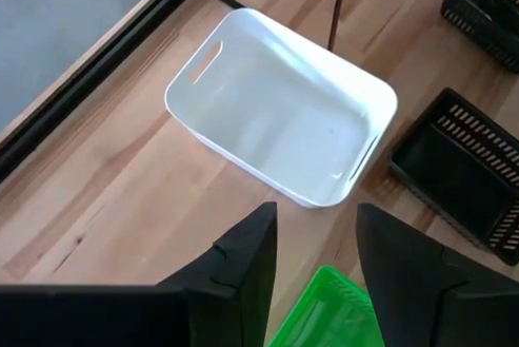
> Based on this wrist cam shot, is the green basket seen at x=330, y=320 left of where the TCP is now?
no
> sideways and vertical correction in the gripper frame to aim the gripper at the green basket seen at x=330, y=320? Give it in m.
Aligning the claw with the green basket seen at x=330, y=320 in the tool frame takes 0.028 metres to the right and 0.216 metres down.
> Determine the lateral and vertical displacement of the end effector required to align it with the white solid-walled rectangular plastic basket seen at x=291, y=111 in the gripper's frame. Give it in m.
It's 0.012 metres to the left and 0.029 metres down in the gripper's frame.
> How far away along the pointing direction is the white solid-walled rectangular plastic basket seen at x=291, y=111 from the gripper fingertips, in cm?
Roughly 30.6 centimetres.
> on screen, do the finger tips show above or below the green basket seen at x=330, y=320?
The finger tips appear above the green basket seen at x=330, y=320 in the photo.
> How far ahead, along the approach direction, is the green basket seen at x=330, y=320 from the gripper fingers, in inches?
6.8 inches ahead.
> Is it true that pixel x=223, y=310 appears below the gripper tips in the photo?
Yes.
